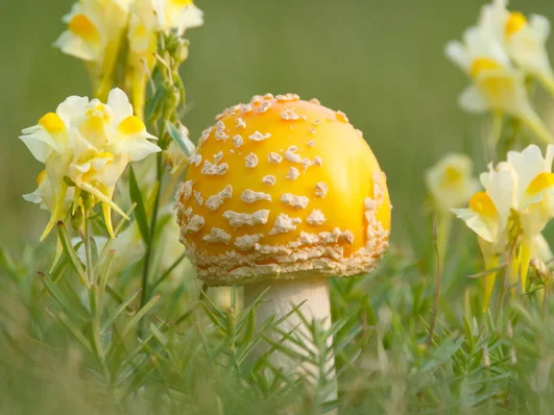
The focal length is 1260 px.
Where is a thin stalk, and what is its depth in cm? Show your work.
Position in the image: (93, 299)
Edges: (85, 214), (107, 383)
Span in the image = sqrt((107 - 85)^2 + (383 - 214)^2) = 170 px
Real span: about 3.8 cm
Distance from the camera = focal length * real span / span in the image = 1260 * 3.8 / 170 = 28.2 cm
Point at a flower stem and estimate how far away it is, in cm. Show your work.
Position in the image: (151, 242)
Edges: (139, 336), (162, 154)
Span in the image = sqrt((162 - 139)^2 + (336 - 154)^2) = 183 px
Real span: about 4.8 cm
Distance from the camera = focal length * real span / span in the image = 1260 * 4.8 / 183 = 33.0 cm
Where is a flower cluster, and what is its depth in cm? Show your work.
Position in the image: (514, 210)
Edges: (485, 301), (550, 145)
Span in the image = sqrt((550 - 485)^2 + (301 - 145)^2) = 169 px
Real span: about 4.2 cm
Distance from the camera = focal length * real span / span in the image = 1260 * 4.2 / 169 = 31.3 cm
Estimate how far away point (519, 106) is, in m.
0.38
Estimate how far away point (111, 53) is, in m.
0.34
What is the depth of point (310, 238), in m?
0.30
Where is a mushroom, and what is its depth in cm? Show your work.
Position in the image: (283, 206)
Edges: (270, 96), (291, 367)
Span in the image = sqrt((291 - 270)^2 + (367 - 96)^2) = 272 px
Real span: about 6.6 cm
Distance from the camera = focal length * real span / span in the image = 1260 * 6.6 / 272 = 30.6 cm
